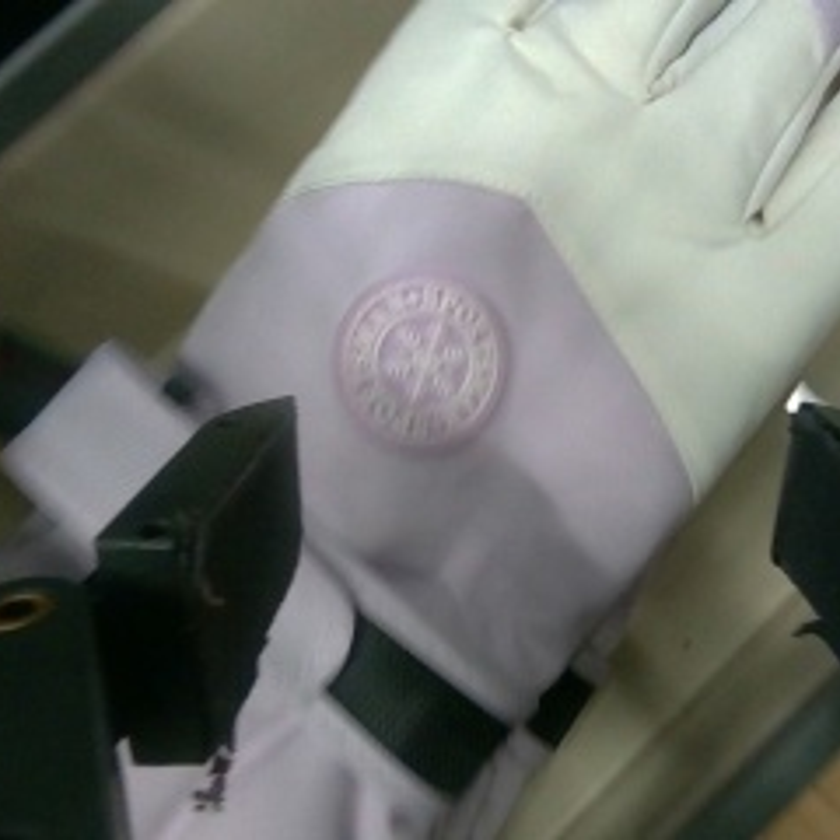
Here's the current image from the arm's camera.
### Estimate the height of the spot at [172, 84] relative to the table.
about 52 millimeters

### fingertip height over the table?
about 77 millimeters

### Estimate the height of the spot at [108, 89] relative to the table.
about 60 millimeters

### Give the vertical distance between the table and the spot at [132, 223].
about 33 millimeters

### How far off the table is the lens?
about 186 millimeters

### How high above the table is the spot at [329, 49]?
about 34 millimeters

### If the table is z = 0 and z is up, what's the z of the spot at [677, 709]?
about 0 millimeters

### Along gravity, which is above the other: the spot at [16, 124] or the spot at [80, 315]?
the spot at [16, 124]

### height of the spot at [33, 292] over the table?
about 37 millimeters

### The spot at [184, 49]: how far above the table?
about 56 millimeters

